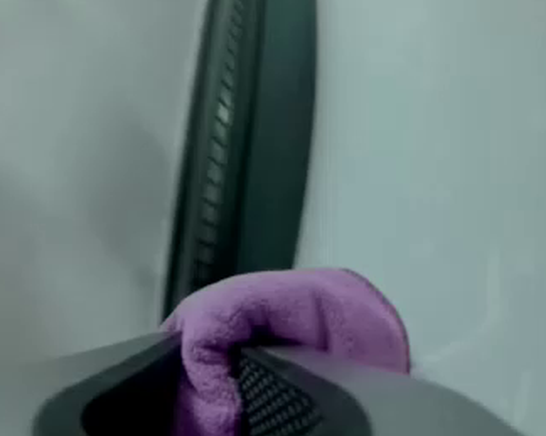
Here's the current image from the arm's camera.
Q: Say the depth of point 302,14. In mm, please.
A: 196 millimetres
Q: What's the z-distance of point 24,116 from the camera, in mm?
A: 170 millimetres
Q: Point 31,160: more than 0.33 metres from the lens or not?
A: no
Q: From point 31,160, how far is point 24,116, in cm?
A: 5.0 centimetres
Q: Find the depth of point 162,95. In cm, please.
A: 23.5 centimetres
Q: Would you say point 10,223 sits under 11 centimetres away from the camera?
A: no
